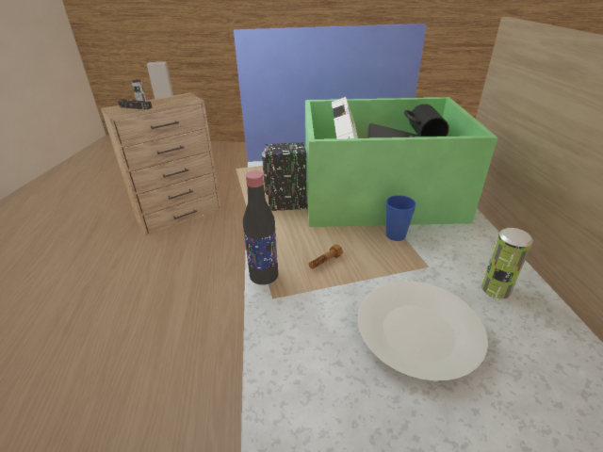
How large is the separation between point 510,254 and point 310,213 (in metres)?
0.426

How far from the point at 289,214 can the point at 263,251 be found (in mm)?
275

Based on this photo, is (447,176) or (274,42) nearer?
(447,176)

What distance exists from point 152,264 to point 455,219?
1825mm

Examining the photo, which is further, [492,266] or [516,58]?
[516,58]

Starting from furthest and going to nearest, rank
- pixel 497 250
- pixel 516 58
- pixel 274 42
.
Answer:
pixel 274 42
pixel 516 58
pixel 497 250

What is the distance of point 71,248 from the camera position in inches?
92.56

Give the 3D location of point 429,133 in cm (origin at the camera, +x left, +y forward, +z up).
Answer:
(-33.6, 98.5, 24.4)

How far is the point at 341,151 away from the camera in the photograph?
0.803m

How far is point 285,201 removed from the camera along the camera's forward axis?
965 mm

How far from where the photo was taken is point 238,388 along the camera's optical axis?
1549 mm

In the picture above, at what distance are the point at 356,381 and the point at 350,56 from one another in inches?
41.23

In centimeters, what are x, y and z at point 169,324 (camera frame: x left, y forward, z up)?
(64.9, 183.4, -48.3)

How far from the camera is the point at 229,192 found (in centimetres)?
290.3

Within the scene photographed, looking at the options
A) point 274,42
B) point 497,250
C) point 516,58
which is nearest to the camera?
point 497,250

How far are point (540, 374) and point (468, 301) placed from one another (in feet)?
0.533

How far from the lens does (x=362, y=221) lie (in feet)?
2.981

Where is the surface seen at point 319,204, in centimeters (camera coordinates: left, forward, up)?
(-4.3, 87.9, 5.0)

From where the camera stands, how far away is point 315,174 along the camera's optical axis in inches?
32.84

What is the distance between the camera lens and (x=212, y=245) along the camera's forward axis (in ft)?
7.721

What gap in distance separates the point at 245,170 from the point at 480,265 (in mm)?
721

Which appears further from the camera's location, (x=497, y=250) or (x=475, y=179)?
(x=475, y=179)

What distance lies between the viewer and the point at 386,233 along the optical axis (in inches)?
34.32
